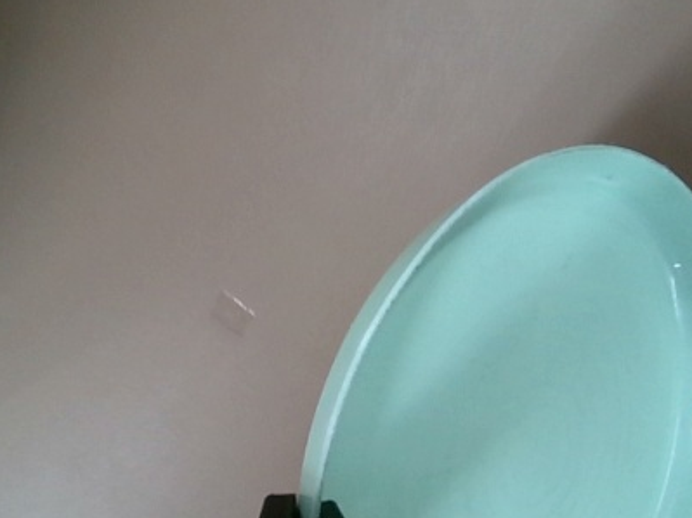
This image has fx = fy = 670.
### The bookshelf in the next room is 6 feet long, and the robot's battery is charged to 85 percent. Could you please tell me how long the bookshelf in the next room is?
The bookshelf in the next room is 6 feet long.

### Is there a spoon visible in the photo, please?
No, there is no spoon visible.

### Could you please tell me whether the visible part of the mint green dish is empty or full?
Empty

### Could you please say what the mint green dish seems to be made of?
Smooth, glossy plastic or ceramic

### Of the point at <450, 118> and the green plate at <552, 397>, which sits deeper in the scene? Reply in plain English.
Checking the point at <450, 118> against the green plate at <552, 397>, the farther from the camera turns out to be the point at <450, 118>.

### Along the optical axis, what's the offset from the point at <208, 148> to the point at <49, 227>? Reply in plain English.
From the viewpoint, the point at <49, 227> is farther than the point at <208, 148> by approximately 0.065 m.

